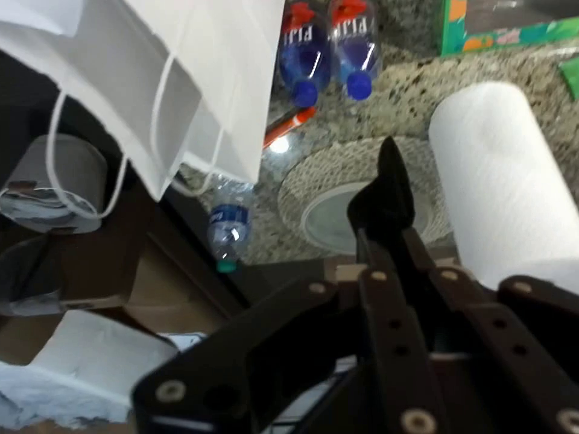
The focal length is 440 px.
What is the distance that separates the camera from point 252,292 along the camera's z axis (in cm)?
309.0

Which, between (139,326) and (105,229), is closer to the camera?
(105,229)

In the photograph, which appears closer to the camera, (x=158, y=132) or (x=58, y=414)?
(x=158, y=132)

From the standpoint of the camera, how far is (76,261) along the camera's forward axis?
2.094 metres

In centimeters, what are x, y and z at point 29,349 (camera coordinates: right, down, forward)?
(-132.0, 67.7, 232.3)

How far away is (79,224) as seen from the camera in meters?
2.074

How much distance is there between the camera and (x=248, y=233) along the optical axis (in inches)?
26.12

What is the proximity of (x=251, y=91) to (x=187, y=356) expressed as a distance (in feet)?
1.255

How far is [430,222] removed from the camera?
0.843 metres

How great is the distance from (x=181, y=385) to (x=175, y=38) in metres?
0.284

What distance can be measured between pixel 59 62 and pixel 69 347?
8.239ft

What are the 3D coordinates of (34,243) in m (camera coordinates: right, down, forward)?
(-1.234, 0.127, 2.212)

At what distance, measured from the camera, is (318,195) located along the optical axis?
0.797m

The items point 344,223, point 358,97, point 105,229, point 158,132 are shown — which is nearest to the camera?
point 158,132

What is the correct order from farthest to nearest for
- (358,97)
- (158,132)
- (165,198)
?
(165,198) → (358,97) → (158,132)

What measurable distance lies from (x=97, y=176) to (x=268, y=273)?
4.067 ft

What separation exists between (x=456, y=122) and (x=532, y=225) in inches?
7.34

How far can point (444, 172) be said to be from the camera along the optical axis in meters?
0.599

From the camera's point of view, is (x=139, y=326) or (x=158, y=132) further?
(x=139, y=326)

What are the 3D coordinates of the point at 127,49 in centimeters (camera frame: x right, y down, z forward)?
(-16.7, -17.4, 46.9)

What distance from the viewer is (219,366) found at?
92 mm

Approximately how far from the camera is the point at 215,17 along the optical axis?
0.384 metres

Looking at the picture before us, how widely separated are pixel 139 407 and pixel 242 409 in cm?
1.9
